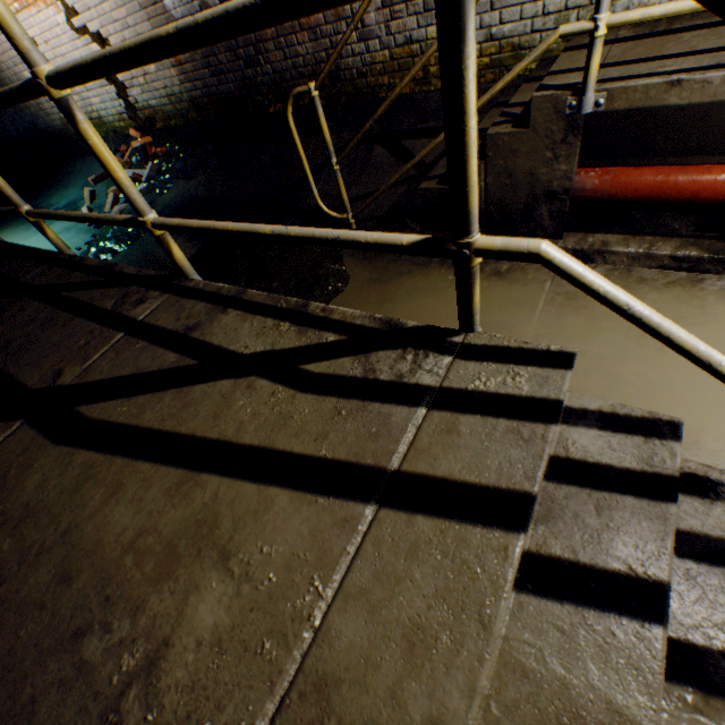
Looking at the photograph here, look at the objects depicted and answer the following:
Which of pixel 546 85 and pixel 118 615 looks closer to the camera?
pixel 118 615

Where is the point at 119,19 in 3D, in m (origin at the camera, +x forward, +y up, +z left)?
(4.55, 4.30, 3.05)

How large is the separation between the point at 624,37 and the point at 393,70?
78.4 inches

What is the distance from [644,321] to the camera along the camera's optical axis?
724 millimetres

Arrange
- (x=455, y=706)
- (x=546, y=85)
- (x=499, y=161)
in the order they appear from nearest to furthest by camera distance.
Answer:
1. (x=455, y=706)
2. (x=546, y=85)
3. (x=499, y=161)

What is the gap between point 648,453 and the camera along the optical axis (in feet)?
2.75

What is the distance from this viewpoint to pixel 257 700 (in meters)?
0.59

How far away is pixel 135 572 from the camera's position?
0.78 meters

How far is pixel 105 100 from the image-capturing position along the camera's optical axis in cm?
580

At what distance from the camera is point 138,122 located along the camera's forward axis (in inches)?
228

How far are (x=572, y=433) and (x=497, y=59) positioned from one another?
3.51m

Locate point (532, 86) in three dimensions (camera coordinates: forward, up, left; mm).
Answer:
(2545, 1937, -1197)

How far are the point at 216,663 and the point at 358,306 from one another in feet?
7.68

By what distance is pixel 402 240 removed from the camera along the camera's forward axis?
0.87 meters

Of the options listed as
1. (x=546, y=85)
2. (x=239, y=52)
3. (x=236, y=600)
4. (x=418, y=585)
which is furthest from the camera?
(x=239, y=52)

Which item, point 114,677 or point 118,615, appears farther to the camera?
point 118,615

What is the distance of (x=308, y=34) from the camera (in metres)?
3.62

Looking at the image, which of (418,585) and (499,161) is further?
(499,161)

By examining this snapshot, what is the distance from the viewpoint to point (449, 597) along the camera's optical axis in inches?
24.2

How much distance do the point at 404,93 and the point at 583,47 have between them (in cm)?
175

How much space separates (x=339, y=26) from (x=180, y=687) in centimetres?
468

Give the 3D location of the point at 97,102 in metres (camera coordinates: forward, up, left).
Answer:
(5.94, 4.26, 4.33)

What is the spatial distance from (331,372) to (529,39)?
3.46 meters
